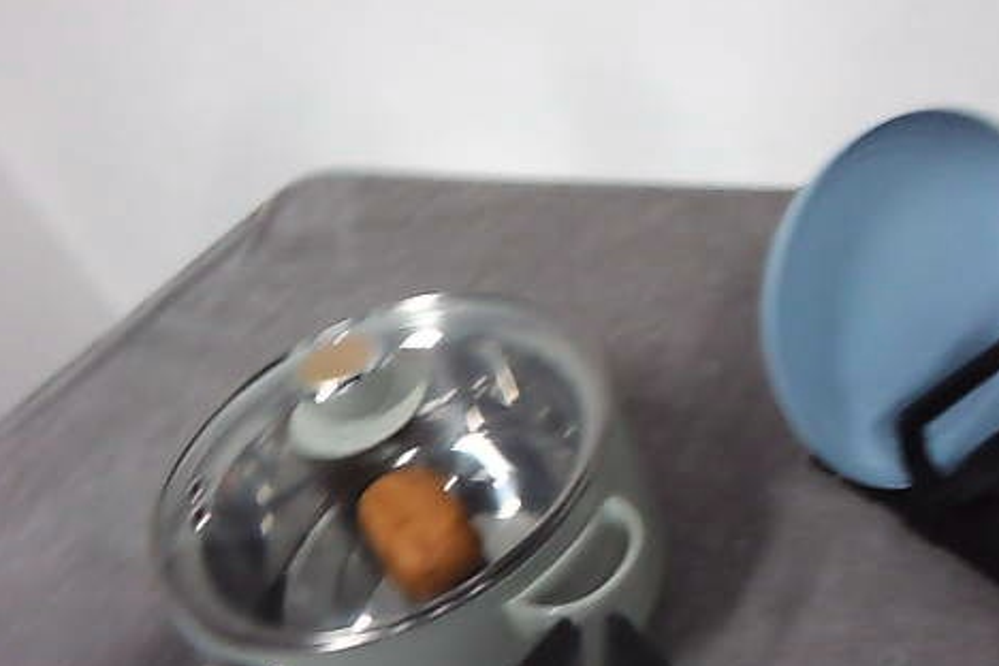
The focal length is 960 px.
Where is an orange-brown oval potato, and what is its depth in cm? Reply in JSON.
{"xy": [415, 526], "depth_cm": 50.2}
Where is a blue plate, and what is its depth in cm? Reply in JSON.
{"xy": [923, 244], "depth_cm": 52.5}
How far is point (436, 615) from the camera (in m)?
0.40
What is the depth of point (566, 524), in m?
0.43
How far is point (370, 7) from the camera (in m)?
0.91
